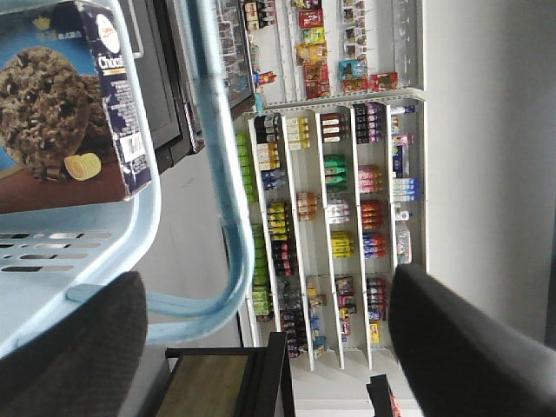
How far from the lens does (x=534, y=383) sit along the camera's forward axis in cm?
6.6

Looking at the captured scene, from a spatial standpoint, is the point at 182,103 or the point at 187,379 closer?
the point at 182,103

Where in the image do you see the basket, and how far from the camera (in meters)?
(52, 261), 0.259 meters

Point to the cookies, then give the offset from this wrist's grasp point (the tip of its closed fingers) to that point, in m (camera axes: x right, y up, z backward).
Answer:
(61, 113), offset (-0.128, 0.077, -0.146)

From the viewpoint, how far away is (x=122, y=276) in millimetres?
111

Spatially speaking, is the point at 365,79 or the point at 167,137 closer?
the point at 167,137

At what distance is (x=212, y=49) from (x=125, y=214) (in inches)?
7.50

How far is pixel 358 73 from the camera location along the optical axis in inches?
153.94

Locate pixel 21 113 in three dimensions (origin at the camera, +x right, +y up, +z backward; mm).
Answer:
(-152, 47, -267)

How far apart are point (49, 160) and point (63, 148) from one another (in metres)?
0.013

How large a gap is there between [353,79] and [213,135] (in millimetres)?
3992

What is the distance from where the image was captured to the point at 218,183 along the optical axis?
17.2cm

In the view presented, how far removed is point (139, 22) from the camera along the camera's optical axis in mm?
763

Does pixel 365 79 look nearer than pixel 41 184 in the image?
No

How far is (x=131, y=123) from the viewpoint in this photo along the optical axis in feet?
0.927

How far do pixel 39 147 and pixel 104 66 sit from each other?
0.218 ft

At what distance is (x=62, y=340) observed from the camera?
0.266 feet

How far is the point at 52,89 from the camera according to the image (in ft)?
0.861

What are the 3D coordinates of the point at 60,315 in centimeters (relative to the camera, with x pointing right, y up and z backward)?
(-10.6, -6.4, -22.0)
